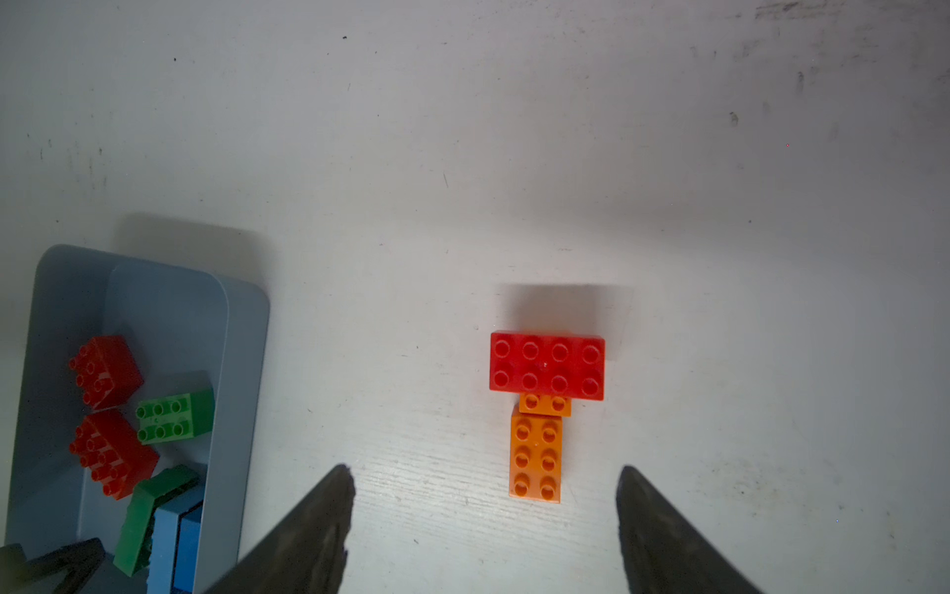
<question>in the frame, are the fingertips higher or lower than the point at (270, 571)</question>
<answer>higher</answer>
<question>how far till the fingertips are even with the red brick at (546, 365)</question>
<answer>89 mm</answer>
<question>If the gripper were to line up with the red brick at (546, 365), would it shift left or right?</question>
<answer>right</answer>
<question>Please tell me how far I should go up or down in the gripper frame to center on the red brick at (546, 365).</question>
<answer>down 29 mm</answer>
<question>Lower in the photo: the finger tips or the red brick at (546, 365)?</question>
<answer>the finger tips</answer>
